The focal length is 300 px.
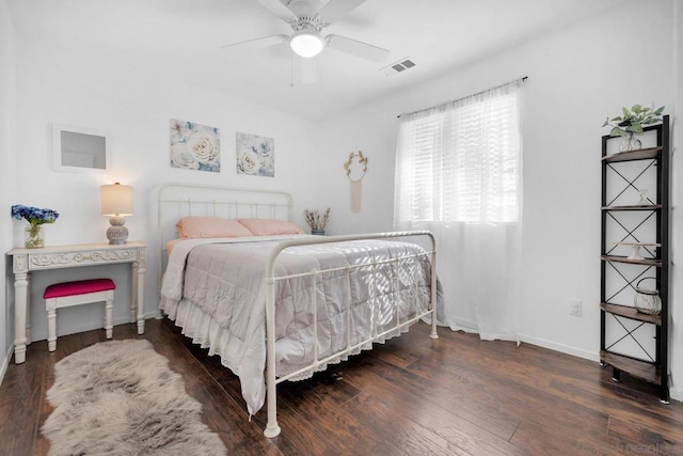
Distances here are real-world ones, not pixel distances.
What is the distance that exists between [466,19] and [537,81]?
777 millimetres

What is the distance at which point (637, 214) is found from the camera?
6.54ft

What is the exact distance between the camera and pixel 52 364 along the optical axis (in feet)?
6.84

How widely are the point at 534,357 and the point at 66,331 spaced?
3.83 meters

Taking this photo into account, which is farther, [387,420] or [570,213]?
[570,213]

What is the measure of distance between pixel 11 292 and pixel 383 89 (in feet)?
12.4

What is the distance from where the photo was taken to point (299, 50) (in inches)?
80.6

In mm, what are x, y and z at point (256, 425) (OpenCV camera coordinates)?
(-410, 953, 1465)

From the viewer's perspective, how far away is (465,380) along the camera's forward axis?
1.89 m

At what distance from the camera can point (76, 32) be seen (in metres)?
2.41

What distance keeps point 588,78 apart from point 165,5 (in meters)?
3.01

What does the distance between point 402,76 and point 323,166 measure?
68.2 inches

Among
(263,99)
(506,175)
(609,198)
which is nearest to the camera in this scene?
(609,198)

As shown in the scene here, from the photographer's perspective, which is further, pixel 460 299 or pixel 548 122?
pixel 460 299

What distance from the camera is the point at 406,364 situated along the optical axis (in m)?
2.11

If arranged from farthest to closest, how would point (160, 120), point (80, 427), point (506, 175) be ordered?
point (160, 120) > point (506, 175) > point (80, 427)

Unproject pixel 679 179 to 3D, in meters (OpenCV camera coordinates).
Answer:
(1.87, -0.27, 1.68)

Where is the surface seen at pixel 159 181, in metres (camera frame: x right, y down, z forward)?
(-1.89, -0.49, 3.14)

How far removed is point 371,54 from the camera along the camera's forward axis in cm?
221

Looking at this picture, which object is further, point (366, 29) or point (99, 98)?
point (99, 98)

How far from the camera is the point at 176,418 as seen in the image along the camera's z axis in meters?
1.50

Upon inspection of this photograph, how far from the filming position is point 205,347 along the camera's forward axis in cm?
212

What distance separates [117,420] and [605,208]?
3080 millimetres
